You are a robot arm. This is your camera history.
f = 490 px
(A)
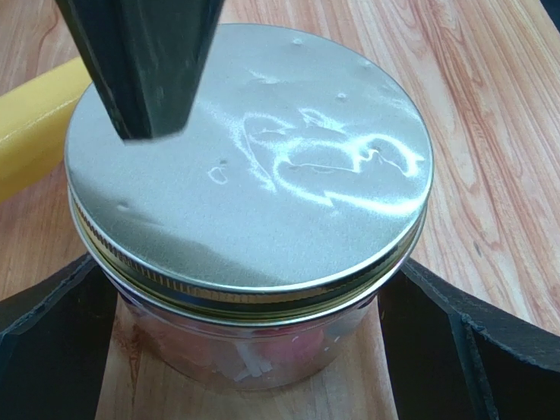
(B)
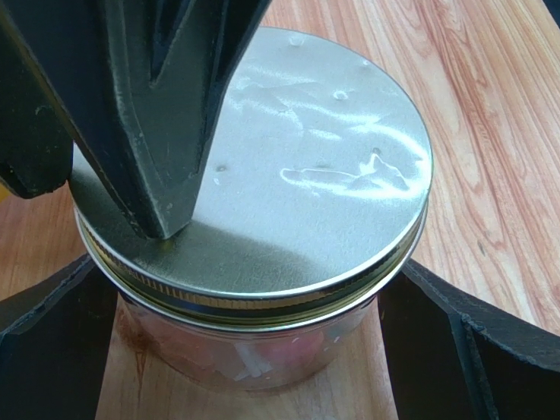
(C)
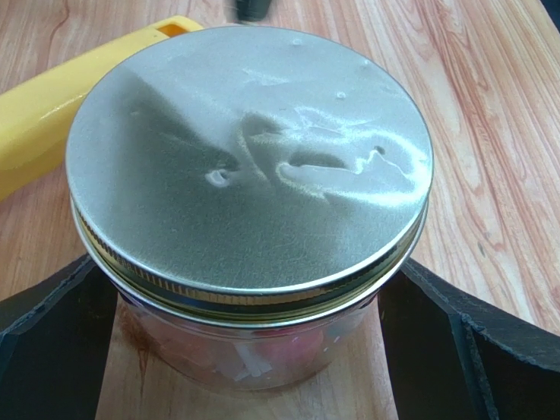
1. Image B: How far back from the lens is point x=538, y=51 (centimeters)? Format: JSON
{"answer_cm": 24.5}
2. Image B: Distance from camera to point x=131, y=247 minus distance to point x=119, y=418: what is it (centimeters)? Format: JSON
{"answer_cm": -4.9}
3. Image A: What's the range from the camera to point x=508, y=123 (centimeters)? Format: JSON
{"answer_cm": 21.5}
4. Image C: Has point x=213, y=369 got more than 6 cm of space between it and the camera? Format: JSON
{"answer": true}
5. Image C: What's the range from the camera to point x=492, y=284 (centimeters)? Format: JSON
{"answer_cm": 17.6}
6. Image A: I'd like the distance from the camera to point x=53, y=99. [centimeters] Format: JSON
{"answer_cm": 15.6}
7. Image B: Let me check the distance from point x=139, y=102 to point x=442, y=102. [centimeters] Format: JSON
{"answer_cm": 18.7}
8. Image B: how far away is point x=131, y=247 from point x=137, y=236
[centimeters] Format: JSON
{"answer_cm": 0.2}
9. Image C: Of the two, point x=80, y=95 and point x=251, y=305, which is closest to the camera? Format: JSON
{"answer": "point x=251, y=305"}
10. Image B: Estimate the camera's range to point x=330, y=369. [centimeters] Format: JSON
{"answer_cm": 15.3}
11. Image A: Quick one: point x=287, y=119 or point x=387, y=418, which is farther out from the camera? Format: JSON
{"answer": "point x=387, y=418"}
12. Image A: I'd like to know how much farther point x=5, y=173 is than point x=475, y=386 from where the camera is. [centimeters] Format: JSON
{"answer_cm": 5.7}
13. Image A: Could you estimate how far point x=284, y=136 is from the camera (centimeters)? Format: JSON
{"answer_cm": 10.6}
